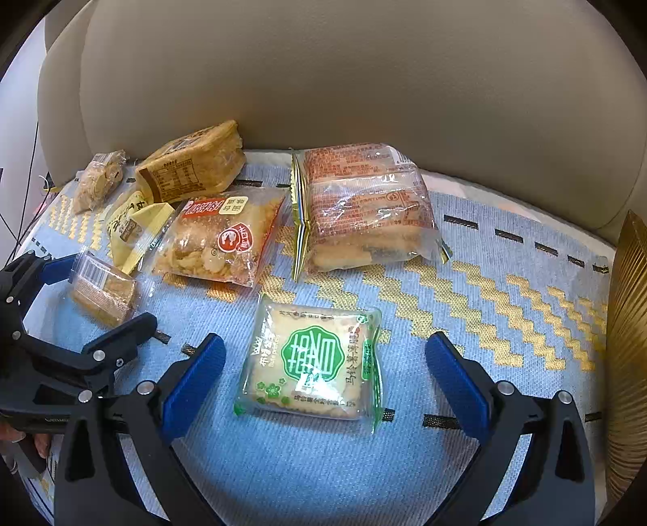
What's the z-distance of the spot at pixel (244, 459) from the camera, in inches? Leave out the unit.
3.3
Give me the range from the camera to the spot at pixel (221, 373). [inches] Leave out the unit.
4.3
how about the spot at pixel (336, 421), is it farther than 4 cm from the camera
yes
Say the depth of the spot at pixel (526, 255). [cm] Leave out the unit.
13.2
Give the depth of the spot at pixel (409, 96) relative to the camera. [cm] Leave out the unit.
13.5
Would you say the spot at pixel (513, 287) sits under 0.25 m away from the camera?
yes
